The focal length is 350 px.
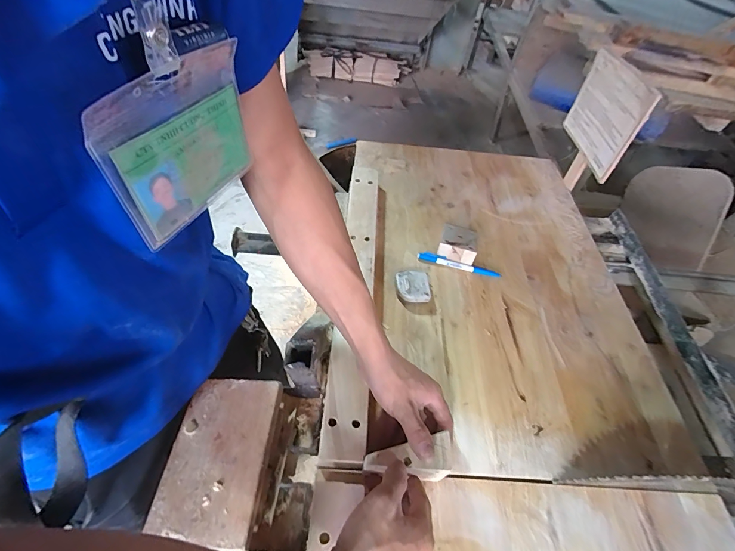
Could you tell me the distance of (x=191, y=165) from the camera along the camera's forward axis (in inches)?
8.04

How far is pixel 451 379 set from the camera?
0.467 meters

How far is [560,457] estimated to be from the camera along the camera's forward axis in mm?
420

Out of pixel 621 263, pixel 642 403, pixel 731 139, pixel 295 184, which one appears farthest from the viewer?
pixel 731 139

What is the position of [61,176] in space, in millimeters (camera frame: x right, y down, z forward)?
(-149, -48, 173)

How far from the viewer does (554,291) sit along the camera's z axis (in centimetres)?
58.3

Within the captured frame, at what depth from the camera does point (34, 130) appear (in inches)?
6.06

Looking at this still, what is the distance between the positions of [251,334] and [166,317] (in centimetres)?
22.6

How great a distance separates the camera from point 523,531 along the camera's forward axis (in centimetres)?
37.1

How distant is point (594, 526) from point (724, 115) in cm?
106.9

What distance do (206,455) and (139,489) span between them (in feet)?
0.246

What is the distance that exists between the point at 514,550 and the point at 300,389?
0.279 m

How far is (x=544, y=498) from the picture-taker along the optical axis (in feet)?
1.281

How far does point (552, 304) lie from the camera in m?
0.564

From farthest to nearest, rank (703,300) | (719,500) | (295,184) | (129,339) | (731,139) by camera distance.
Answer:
(731,139) > (703,300) > (719,500) > (295,184) > (129,339)

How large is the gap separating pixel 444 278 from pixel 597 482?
1.041 feet

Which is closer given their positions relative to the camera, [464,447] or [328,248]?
[328,248]

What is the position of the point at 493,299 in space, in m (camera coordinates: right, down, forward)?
(0.198, 0.038, 0.559)

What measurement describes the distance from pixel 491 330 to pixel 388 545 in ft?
1.073

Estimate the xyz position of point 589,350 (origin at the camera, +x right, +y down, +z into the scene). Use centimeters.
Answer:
(32.2, 11.0, 51.6)

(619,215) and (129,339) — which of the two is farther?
(619,215)

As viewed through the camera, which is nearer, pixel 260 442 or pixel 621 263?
pixel 260 442

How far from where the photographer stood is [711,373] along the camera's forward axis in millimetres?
505
